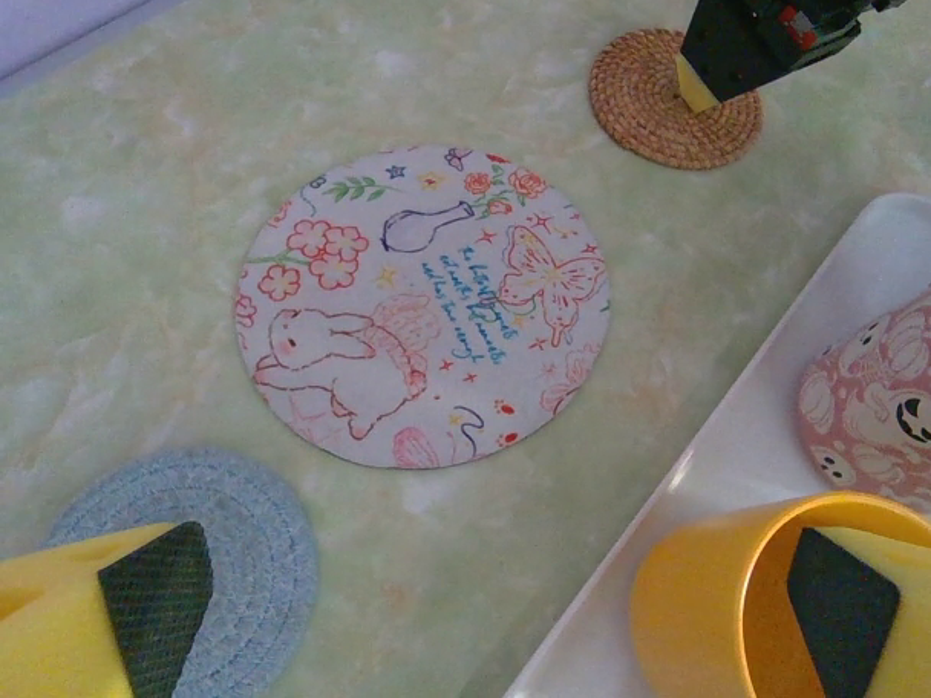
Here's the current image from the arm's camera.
1. which way should the gripper go, right or left, to line up with the yellow cup?
Right.
2. Does sliding the yellow cup across to the printed round coaster at x=421, y=300 bring it closer to the camera or take it farther from the camera?
Farther.
3. Would translating the gripper in the image's +x direction increase its horizontal distance from the blue-grey woven coaster at x=231, y=530? Write 1 for yes and 0 for no.
1
